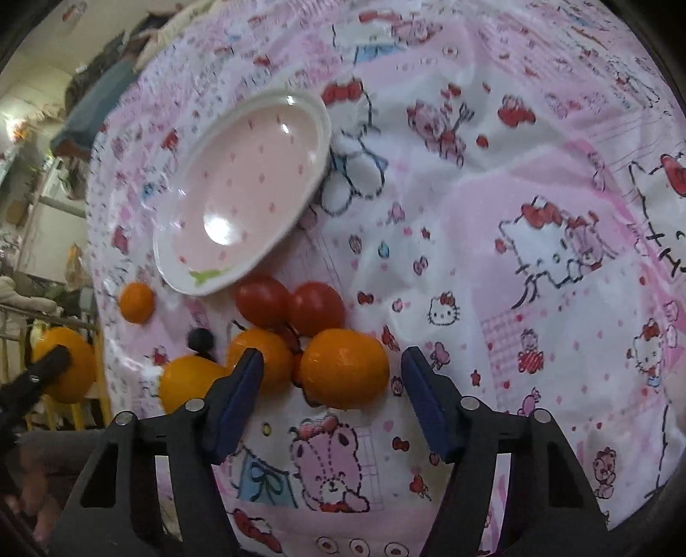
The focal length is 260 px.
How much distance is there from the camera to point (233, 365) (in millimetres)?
145

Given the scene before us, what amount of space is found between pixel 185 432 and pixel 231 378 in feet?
0.104

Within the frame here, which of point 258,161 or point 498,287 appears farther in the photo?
point 258,161

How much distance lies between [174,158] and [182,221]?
0.373ft

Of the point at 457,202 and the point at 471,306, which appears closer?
the point at 471,306

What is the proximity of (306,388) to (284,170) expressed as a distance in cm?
16.4

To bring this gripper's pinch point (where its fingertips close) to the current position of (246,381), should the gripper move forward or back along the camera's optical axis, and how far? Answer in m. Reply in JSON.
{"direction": "back", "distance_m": 0.037}

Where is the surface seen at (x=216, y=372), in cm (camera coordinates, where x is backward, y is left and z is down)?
(-14.8, 7.2, 5.5)

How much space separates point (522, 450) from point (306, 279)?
14.4cm

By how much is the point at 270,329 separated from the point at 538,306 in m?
0.151

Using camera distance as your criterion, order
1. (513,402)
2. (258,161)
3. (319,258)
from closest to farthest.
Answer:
1. (513,402)
2. (319,258)
3. (258,161)

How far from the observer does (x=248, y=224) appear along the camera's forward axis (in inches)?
7.90

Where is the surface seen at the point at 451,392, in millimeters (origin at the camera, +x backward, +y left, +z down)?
(-79, -41, 37)

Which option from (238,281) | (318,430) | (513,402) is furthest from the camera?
(238,281)

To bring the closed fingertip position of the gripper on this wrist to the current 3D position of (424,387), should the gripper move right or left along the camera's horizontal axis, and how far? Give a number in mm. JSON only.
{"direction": "right", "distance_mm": 32}

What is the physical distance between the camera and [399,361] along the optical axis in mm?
128

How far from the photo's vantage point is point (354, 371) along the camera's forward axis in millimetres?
108

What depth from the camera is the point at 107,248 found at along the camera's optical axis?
0.891 feet

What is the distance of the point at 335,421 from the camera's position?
13.2cm

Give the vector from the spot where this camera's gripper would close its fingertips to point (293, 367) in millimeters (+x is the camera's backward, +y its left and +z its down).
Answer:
(-26, 25, 13)

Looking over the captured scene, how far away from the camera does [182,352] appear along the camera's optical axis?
0.671ft

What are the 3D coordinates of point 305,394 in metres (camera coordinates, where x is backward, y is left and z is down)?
(-0.148, 0.016, 0.065)

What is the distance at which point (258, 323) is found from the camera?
158 mm

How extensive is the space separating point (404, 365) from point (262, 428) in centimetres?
10.6

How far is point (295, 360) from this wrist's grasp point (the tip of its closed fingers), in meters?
0.038

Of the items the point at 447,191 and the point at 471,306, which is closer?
the point at 471,306

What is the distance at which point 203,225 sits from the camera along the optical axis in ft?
0.746
